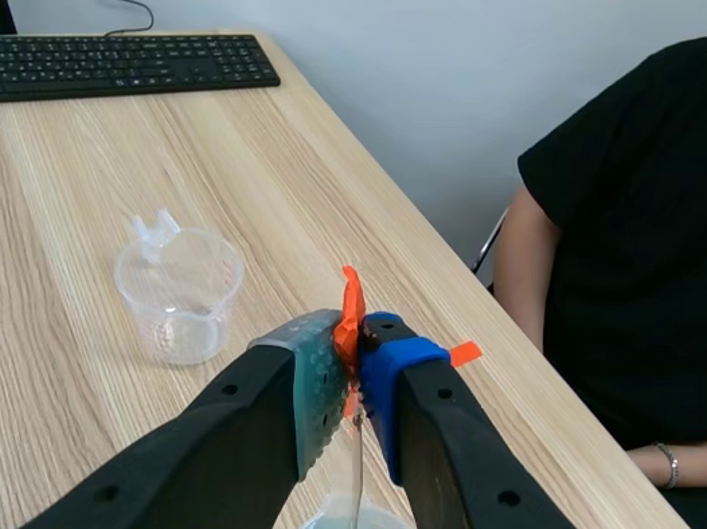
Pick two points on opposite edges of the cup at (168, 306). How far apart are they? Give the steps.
Physical size ≈ 11.1 cm
Opposite edges: (149, 353), (201, 229)
Size in pixels = √((201 - 149)² + (353 - 229)²) = 134 px
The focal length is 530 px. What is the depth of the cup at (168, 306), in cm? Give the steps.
Depth = focal length · physical size / size in pixels = 530 · 11.1 / 134 = 43.9 cm
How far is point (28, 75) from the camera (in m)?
0.61
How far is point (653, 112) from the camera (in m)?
0.59
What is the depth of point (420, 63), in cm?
83.6
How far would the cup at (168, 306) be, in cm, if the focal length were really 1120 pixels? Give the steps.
Depth = focal length · physical size / size in pixels = 1120 · 11.1 / 134 = 92.8 cm
